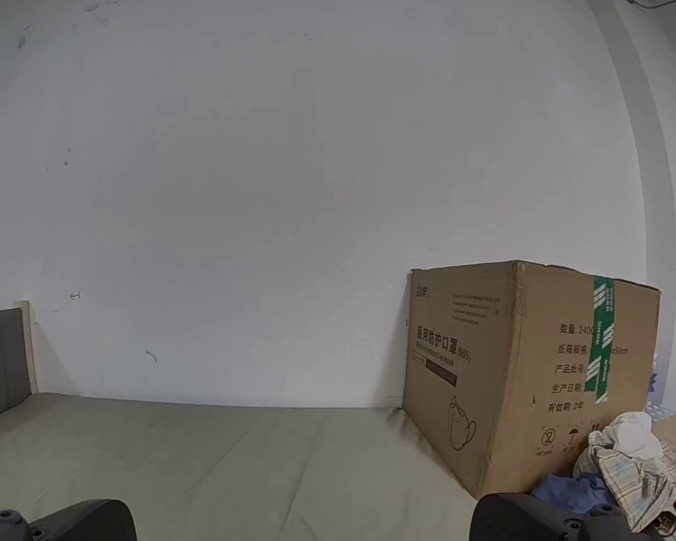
<question>What distance separates pixel [407, 200] from the camera (m)? Number only.</question>
<answer>1.197</answer>
<question>What distance separates pixel [248, 174] from the camera (m)? Number only.</question>
<answer>1.131</answer>
<question>What distance separates pixel [362, 123] from the camera (m)? Number only.</question>
<answer>1.190</answer>
<question>What distance separates pixel [96, 219] from the camera (m)? Number only.</question>
<answer>1.052</answer>
<question>What distance separates pixel [217, 199] from the camera (m)? Number only.</question>
<answer>1.115</answer>
<question>What distance separates pixel [481, 317] from the camera (m)? Number only.</question>
<answer>0.692</answer>
